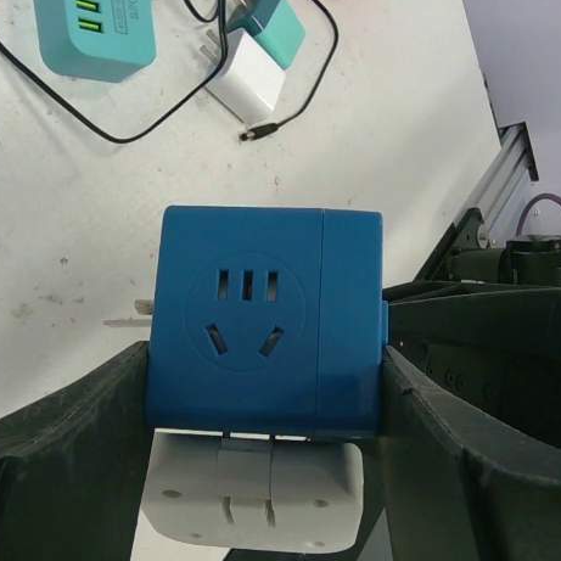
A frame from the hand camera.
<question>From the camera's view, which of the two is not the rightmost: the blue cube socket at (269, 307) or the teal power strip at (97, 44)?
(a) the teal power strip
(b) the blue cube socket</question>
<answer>(a) the teal power strip</answer>
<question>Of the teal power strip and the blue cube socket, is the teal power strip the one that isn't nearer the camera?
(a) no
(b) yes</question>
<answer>(b) yes</answer>
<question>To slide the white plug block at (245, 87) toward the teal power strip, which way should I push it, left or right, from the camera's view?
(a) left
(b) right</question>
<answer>(a) left</answer>
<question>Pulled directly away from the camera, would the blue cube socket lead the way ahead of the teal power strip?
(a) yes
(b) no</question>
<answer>(b) no</answer>
